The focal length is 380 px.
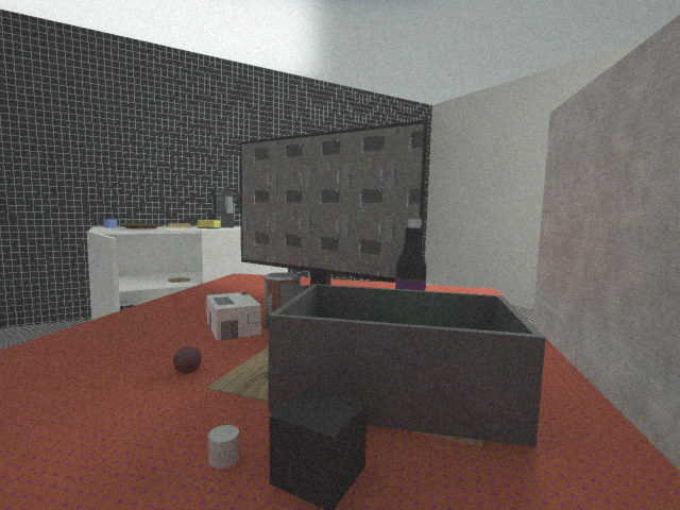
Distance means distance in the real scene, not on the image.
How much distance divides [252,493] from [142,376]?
1.007 feet

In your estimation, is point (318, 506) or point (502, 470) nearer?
point (318, 506)

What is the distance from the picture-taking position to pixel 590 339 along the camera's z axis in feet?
2.745

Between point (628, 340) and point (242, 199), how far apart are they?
1.038m

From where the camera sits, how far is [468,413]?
1.341 feet

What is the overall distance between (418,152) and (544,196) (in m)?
0.567

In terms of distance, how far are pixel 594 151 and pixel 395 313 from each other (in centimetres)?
64.3

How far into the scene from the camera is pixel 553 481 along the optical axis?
13.83 inches

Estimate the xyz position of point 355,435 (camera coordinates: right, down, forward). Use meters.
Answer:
(0.014, 0.162, 0.339)

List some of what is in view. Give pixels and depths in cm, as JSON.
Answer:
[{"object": "monitor", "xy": [334, 200], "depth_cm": 100.9}, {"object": "ball", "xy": [187, 359], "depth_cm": 54.6}, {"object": "box", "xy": [234, 316], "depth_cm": 71.3}]

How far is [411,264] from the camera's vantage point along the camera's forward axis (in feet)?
2.390

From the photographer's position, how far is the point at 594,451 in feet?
1.308

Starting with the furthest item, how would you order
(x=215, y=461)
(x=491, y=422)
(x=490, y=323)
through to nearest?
1. (x=490, y=323)
2. (x=491, y=422)
3. (x=215, y=461)

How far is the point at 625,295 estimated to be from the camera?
705mm

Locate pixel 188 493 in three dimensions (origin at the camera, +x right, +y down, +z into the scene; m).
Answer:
(-0.131, 0.207, 0.327)

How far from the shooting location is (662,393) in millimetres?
588

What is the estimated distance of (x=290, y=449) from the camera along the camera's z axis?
1.061ft

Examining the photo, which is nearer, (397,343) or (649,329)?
(397,343)
